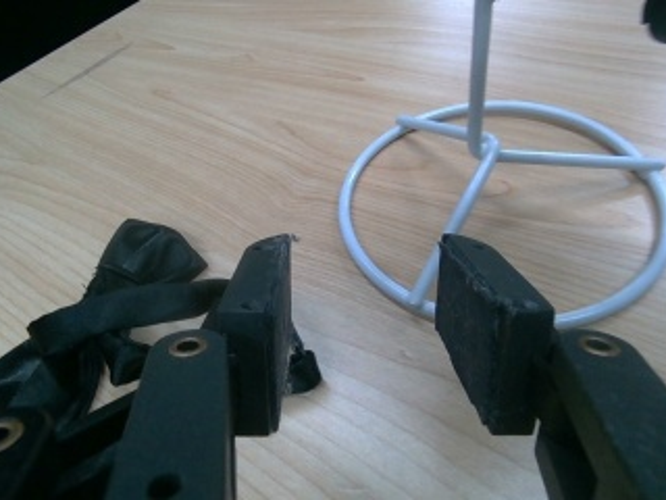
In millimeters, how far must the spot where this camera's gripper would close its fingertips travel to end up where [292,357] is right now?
54

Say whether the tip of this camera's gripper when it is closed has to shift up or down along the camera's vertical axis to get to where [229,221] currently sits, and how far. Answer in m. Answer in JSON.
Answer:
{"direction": "up", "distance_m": 0.020}

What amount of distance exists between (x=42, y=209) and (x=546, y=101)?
0.927ft

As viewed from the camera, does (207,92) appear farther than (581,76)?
Yes

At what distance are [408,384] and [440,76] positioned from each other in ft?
0.636

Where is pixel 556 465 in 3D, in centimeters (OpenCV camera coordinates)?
(3.2, 3.1, 6.5)

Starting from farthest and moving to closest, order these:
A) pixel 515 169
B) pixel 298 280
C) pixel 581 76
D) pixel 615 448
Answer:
pixel 581 76 → pixel 515 169 → pixel 298 280 → pixel 615 448

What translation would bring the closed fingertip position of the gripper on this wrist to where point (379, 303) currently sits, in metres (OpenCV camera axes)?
(0.010, 0.014, 0.064)

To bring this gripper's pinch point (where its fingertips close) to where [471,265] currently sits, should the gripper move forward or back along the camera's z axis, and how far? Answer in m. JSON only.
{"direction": "back", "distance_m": 0.026}

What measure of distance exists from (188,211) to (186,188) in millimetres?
19

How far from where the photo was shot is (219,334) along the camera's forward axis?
0.073 metres

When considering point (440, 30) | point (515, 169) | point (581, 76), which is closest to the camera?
point (515, 169)

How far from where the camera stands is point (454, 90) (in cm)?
25.9

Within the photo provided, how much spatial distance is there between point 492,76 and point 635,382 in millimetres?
239

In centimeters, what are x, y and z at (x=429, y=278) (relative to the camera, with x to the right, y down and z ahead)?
(3.5, 1.0, 16.6)

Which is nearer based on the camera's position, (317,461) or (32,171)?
(317,461)

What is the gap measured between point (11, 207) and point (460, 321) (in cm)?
27.4

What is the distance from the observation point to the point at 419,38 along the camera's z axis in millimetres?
305

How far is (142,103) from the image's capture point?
311mm

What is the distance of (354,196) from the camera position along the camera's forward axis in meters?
0.216

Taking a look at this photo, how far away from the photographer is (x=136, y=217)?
9.21 inches

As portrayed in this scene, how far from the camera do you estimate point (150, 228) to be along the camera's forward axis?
8.07 inches

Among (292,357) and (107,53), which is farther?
(107,53)

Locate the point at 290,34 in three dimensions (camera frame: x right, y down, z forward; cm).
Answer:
(-3.2, -16.4, 34.3)

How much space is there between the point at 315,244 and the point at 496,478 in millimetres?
112

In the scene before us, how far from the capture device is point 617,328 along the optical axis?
0.154m

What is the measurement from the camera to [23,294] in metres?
0.212
